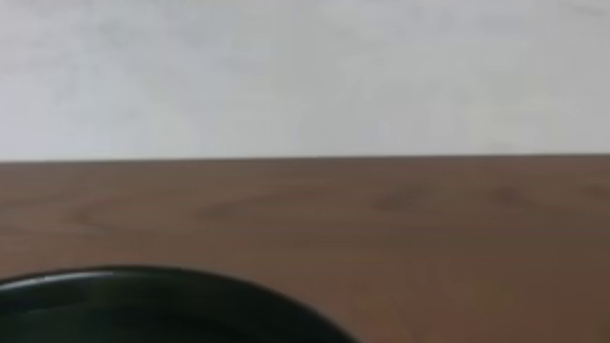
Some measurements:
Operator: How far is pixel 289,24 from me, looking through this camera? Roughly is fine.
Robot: About 60 cm
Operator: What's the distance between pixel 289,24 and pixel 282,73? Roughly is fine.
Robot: About 4 cm
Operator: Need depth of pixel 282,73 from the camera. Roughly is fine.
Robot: About 62 cm
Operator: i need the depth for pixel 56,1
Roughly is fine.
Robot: About 61 cm
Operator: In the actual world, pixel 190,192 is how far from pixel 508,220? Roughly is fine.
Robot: About 27 cm
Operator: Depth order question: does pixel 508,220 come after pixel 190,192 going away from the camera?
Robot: No
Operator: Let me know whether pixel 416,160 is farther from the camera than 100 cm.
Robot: No
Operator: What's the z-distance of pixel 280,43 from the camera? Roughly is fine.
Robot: About 61 cm
